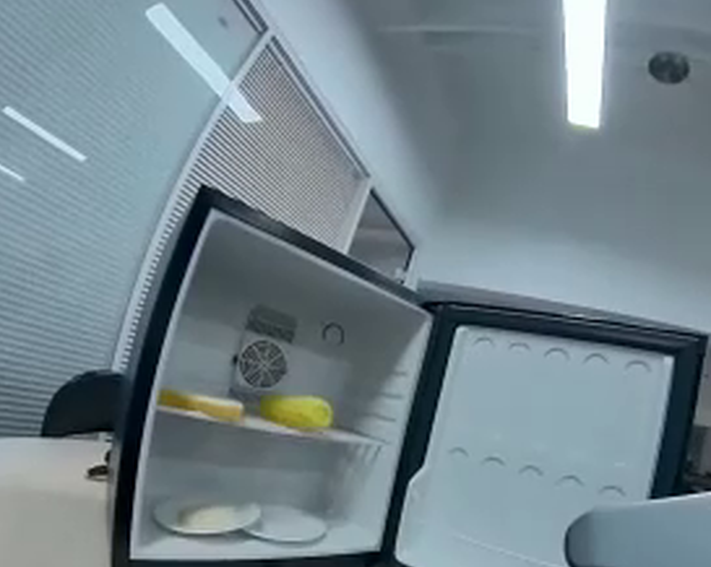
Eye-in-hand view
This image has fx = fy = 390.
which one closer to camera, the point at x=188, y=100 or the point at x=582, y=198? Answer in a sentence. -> The point at x=188, y=100 is closer.
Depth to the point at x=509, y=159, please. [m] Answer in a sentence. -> The camera is 3.30 m from the point at x=509, y=159.
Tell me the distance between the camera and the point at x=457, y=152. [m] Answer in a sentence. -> I'd say 3.50 m.
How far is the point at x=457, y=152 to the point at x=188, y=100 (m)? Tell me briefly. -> Around 2.51 m, point to point.
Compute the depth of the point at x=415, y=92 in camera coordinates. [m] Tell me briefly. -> 2.86 m, roughly.
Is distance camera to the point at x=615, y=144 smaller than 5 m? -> yes
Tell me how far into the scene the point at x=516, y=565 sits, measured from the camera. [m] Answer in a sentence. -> The camera is 0.39 m from the point at x=516, y=565.
